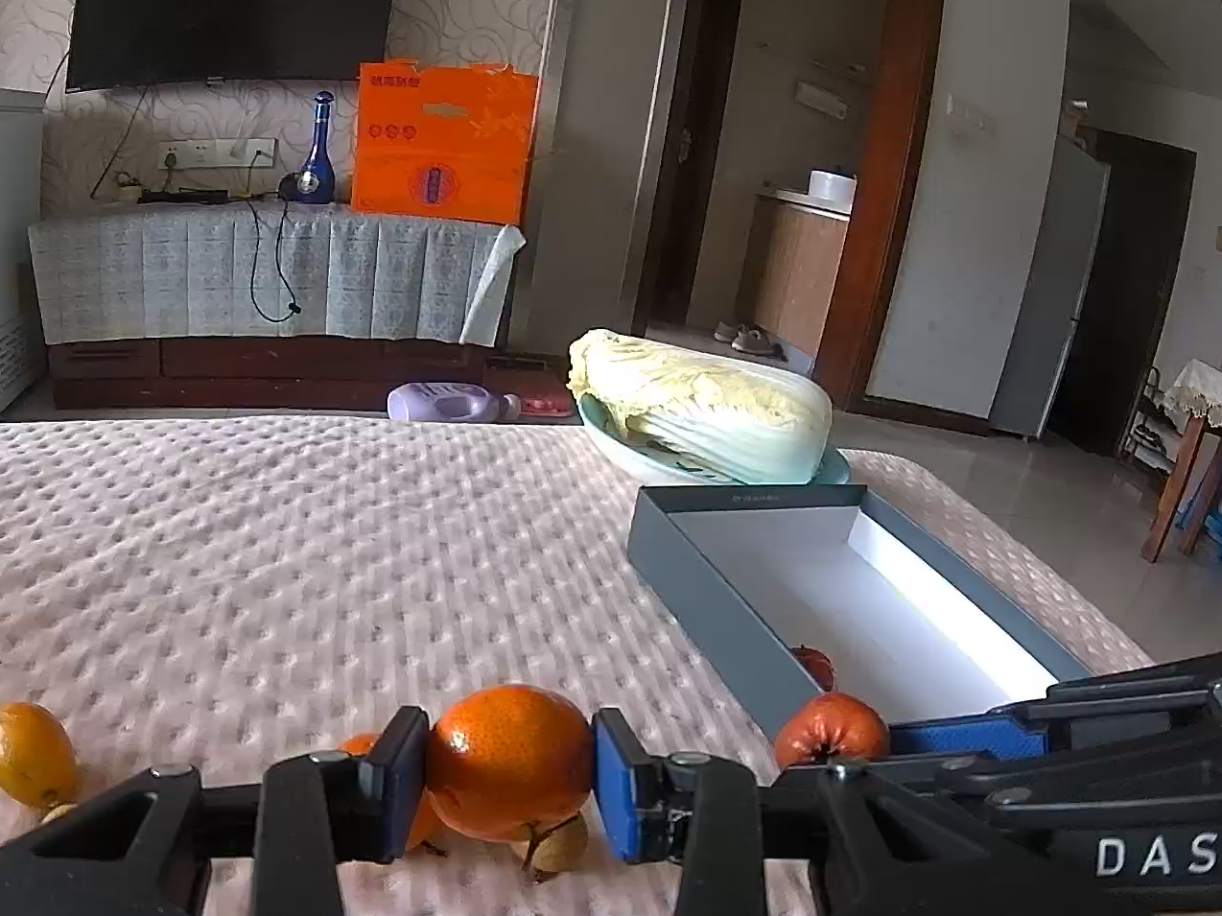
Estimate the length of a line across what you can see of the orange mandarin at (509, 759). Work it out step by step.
Actual size ≈ 3.3 cm
Edge pixels: (509, 685), (509, 840)
Apparent size = 840 − 685 = 155 px
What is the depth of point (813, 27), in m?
2.654
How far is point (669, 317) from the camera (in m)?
3.399
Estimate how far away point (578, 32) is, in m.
1.661
